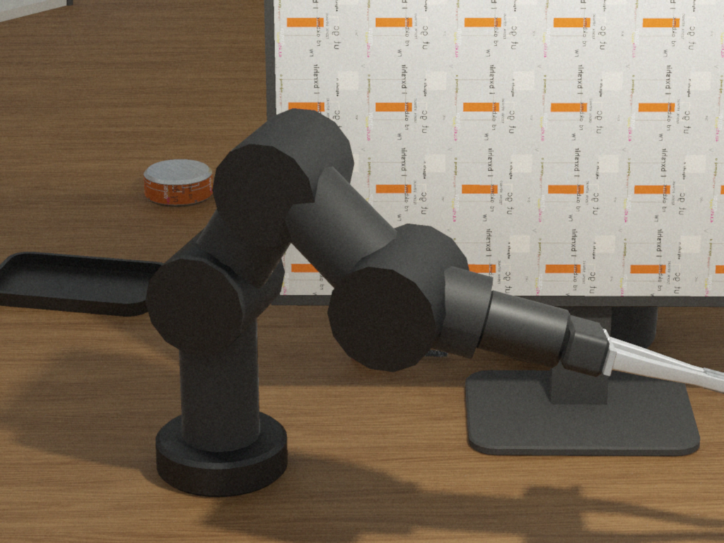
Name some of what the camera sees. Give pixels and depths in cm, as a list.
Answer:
- monitor (532, 175): 194.6 cm
- tray (76, 283): 234.9 cm

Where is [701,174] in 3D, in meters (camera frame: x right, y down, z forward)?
(0.316, -0.090, 1.943)

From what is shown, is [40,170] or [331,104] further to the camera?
[40,170]

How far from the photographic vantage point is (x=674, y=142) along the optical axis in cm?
193.1

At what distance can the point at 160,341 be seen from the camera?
2.211m

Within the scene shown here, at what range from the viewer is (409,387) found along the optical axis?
83.00 inches

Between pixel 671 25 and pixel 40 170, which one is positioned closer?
pixel 671 25

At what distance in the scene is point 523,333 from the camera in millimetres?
1721

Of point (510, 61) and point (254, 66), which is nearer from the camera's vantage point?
point (510, 61)

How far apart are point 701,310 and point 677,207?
350mm

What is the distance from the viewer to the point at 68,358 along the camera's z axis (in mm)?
2175

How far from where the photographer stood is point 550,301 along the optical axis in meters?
1.996

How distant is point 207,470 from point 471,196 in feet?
1.163

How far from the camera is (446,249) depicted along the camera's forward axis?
1748mm

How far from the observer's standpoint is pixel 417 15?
188.8 centimetres

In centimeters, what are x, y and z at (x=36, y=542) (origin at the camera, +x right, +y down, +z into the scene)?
(-28.4, 23.7, 182.6)

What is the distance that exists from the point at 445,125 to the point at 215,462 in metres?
0.373

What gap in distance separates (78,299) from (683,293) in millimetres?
678
